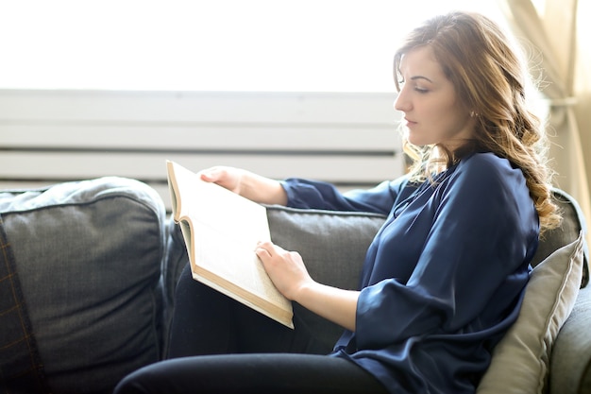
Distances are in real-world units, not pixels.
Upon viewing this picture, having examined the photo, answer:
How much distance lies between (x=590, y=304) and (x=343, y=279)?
1.61 ft

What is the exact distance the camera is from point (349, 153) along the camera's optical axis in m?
2.45

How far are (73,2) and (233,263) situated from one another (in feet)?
5.33

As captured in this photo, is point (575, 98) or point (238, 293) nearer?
point (238, 293)

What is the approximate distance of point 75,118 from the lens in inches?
93.9

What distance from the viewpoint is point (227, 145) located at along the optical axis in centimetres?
240

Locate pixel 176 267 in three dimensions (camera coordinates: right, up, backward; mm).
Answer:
(-259, -153, -1523)

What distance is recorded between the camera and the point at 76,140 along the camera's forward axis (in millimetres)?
2396

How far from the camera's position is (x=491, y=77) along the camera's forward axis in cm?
124

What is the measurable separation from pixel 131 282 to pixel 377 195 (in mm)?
589

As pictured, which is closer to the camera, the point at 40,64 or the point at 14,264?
the point at 14,264

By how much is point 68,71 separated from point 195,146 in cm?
55

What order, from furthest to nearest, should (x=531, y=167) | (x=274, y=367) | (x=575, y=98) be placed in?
(x=575, y=98), (x=531, y=167), (x=274, y=367)

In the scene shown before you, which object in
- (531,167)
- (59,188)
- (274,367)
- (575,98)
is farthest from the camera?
(575,98)

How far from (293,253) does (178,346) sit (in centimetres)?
27

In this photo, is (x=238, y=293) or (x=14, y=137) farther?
(x=14, y=137)

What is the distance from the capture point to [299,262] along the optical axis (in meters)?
1.34

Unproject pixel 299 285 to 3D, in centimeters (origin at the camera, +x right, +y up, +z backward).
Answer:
(1, -16, -129)

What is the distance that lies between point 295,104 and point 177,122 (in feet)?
1.34

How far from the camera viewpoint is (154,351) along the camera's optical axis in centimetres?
149

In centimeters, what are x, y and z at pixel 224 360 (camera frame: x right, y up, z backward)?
(-11, -24, -104)

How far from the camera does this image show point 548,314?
1176 mm

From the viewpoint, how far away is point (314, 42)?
2525mm
